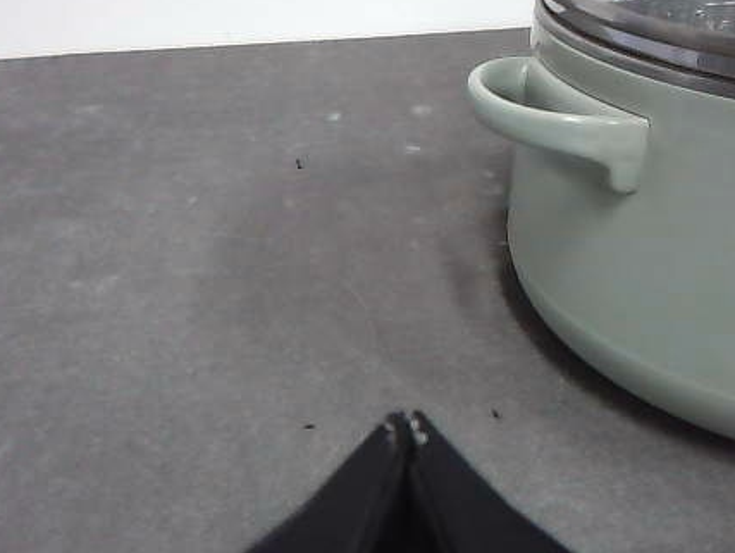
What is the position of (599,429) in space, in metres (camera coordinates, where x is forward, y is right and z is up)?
(0.295, 0.089, -0.059)

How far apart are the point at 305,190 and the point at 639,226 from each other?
10.65 inches

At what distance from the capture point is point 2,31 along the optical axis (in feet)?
2.45

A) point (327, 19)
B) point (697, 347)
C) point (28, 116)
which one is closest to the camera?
point (697, 347)

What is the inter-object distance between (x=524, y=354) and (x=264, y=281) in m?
0.14

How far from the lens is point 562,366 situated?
1.074ft

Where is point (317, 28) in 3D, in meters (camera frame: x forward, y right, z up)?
(0.777, -0.049, 0.245)

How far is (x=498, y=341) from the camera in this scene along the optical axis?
1.129 feet

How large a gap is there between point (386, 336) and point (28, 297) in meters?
0.18

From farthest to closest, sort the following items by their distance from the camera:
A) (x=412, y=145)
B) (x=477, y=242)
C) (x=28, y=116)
(x=28, y=116) → (x=412, y=145) → (x=477, y=242)

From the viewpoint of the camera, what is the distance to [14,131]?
1.944 ft

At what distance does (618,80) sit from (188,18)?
60.5 centimetres

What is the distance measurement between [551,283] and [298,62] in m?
0.47

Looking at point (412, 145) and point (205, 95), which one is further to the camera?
point (205, 95)

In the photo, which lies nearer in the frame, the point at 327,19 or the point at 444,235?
the point at 444,235

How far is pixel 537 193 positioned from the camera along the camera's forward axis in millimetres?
294

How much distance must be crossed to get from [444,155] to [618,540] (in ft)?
1.04

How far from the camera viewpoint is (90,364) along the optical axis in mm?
347

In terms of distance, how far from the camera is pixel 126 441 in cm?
30.5

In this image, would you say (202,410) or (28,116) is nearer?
(202,410)

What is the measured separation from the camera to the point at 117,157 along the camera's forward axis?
54.1 centimetres

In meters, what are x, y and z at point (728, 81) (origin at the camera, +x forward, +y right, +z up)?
(0.213, 0.100, 0.054)

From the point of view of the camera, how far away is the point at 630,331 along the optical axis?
0.878ft
